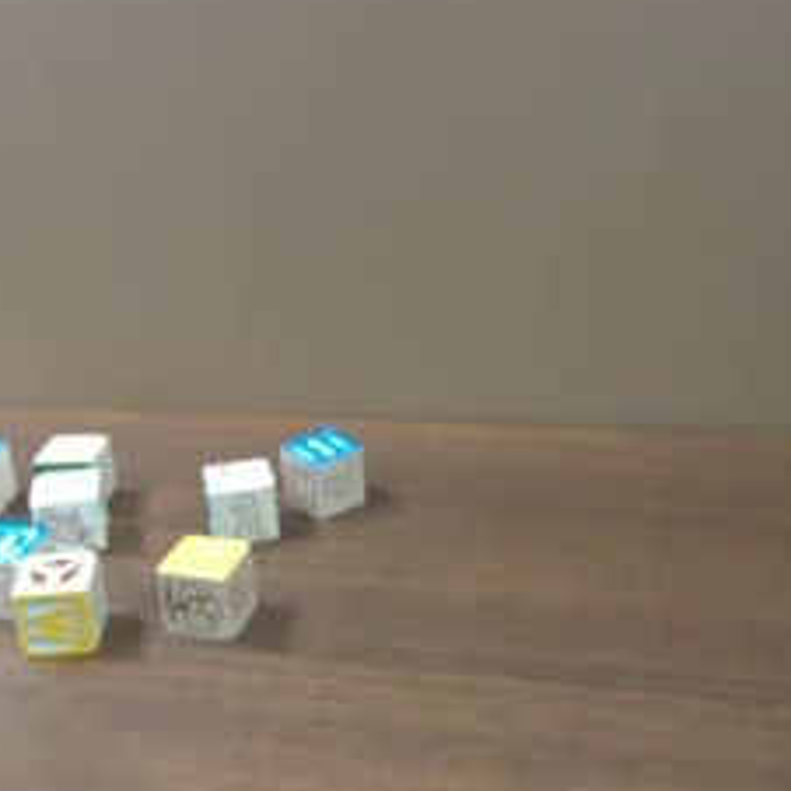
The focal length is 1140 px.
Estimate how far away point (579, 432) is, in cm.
61.9
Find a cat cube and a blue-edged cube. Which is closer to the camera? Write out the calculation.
Cat cube: at (208, 593), depth ≈ 44.8 cm
Blue-edged cube: at (327, 484), depth ≈ 53.8 cm
Depths: 44.8 < 53.8
Closer to the camera: cat cube
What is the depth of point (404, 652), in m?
0.44
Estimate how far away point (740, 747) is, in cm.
38.1
